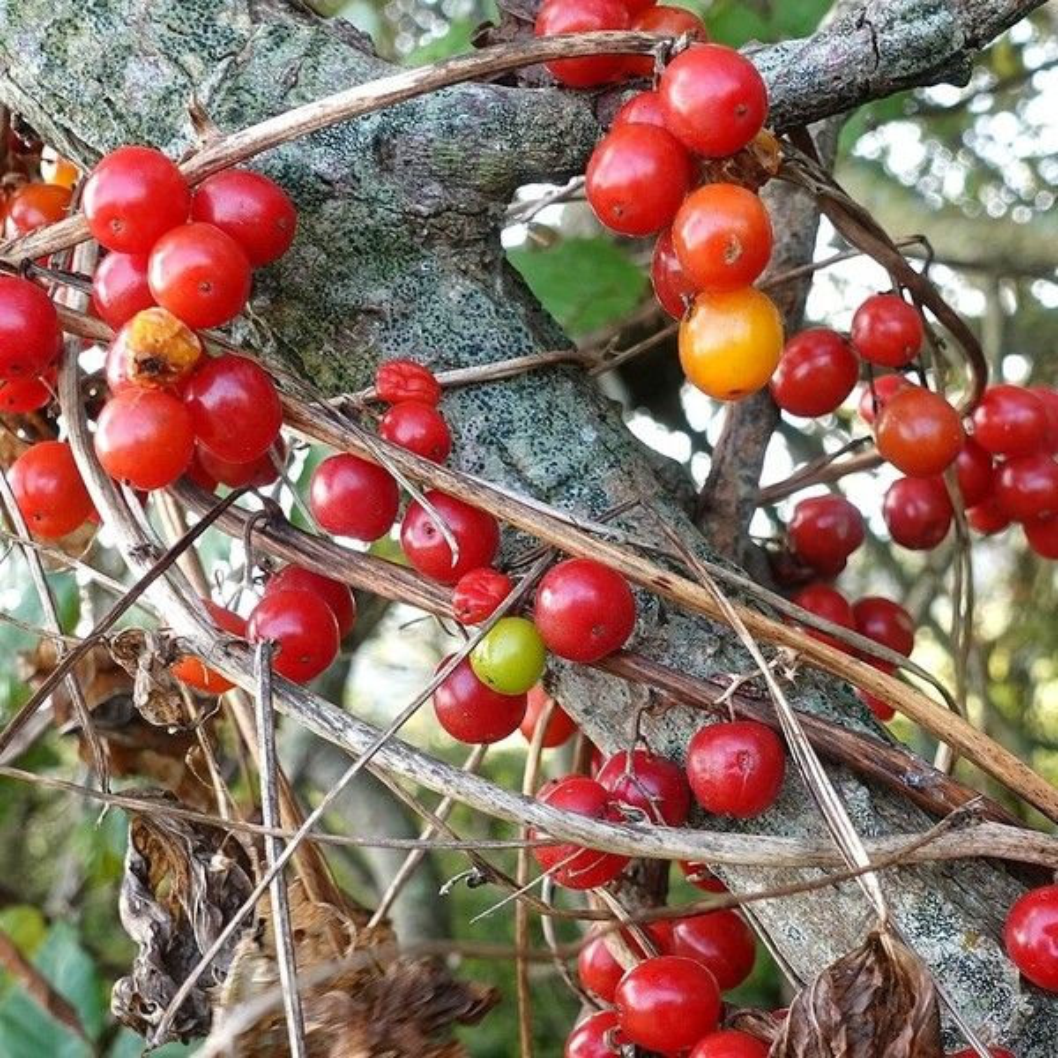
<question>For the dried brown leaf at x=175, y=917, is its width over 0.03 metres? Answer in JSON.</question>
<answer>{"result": false}</answer>
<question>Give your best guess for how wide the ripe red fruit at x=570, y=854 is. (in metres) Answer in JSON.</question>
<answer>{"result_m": 0.012}</answer>
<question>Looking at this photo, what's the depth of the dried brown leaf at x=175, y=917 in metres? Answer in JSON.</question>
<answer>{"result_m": 0.230}</answer>
